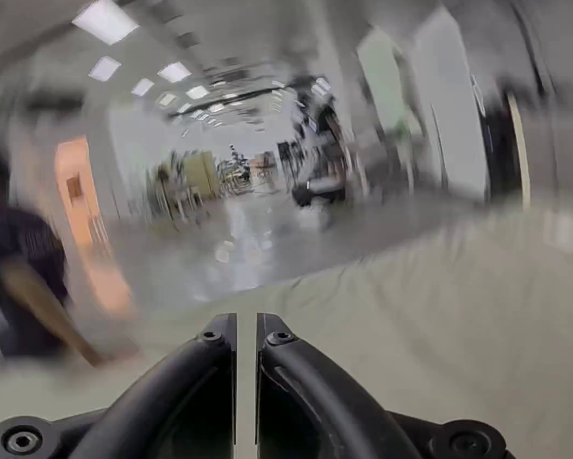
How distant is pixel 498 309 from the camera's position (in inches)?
20.79

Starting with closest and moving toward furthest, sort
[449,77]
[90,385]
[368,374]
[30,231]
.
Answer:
[368,374]
[90,385]
[30,231]
[449,77]

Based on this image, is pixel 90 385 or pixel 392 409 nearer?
pixel 392 409

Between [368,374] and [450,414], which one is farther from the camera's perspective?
[368,374]

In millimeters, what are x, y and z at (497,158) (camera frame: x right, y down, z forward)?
(2042, -586, 2498)

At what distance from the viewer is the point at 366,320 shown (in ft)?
2.186

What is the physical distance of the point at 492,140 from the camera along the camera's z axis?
8.120 ft

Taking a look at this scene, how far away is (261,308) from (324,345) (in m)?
0.282

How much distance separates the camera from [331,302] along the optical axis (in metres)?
0.792

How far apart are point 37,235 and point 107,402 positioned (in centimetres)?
58.8

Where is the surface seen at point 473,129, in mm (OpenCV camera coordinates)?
(1929, -922, 2687)

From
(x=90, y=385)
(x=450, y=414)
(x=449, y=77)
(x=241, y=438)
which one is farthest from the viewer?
(x=449, y=77)

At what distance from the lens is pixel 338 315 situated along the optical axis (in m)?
0.719

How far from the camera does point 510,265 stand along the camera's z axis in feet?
2.140

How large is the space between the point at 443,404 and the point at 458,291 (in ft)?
1.068

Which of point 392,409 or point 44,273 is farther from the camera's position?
point 44,273

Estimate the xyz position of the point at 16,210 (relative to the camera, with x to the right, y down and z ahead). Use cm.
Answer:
(-86.3, -2.8, 74.1)

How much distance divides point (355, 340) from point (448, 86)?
335.0 cm

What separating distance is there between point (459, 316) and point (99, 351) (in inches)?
37.56

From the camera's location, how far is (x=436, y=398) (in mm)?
398

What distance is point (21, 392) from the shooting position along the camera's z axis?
58.4 cm

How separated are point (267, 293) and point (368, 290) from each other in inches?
12.30

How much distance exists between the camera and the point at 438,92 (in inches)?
126.98
